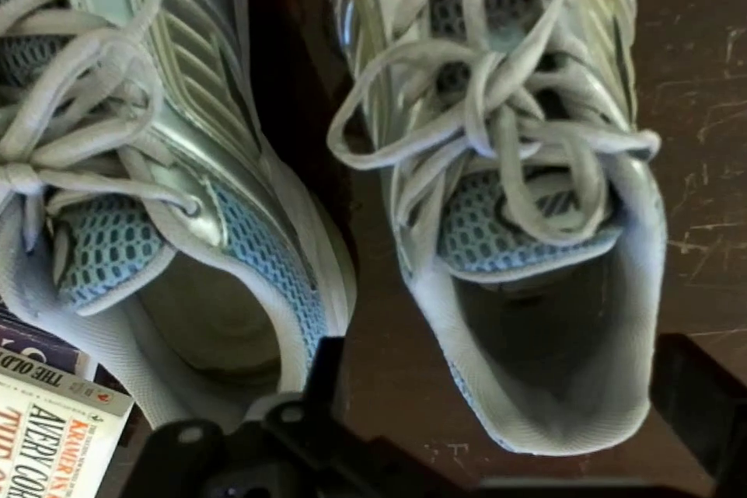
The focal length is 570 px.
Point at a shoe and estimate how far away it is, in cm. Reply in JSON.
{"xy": [490, 94], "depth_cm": 12.5}
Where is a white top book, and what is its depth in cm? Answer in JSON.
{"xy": [7, 426], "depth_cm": 26.1}
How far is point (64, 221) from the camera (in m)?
0.15
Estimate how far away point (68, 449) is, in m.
0.27
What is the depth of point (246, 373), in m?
0.24
